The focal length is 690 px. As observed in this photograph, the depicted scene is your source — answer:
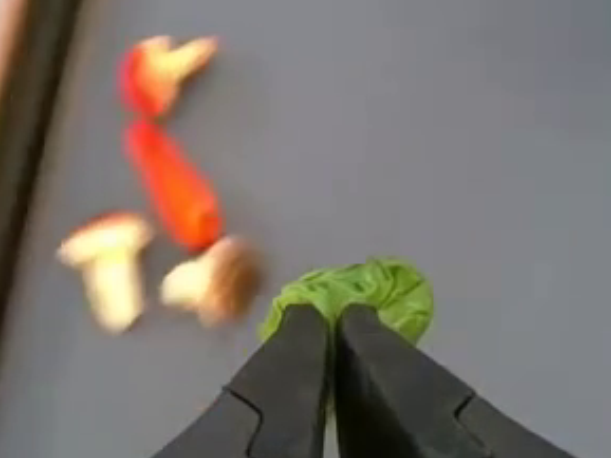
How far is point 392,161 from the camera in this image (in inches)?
9.92

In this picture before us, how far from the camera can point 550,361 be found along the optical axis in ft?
0.767

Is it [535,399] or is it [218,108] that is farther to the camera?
[218,108]

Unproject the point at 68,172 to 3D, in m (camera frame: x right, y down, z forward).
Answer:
(-0.091, -0.022, 0.257)

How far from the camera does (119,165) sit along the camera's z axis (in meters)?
0.257

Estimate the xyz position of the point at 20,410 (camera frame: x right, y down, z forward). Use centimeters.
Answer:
(-10.1, 6.4, 23.8)

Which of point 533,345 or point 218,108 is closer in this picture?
point 533,345

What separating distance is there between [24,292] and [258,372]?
19.5 cm

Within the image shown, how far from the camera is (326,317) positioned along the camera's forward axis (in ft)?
0.327

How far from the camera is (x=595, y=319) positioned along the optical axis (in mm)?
236

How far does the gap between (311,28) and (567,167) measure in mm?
108

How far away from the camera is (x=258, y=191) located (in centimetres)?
25.2

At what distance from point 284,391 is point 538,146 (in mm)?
203

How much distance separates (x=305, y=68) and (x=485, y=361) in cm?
12.5

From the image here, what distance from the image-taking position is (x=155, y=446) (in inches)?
9.18

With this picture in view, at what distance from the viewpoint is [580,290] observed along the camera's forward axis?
23.8cm

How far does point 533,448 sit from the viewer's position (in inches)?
2.52

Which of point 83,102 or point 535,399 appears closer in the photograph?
point 535,399

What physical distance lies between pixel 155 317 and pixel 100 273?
0.025 metres

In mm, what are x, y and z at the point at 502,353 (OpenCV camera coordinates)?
(66, 42, 235)

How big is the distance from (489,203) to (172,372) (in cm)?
12.7
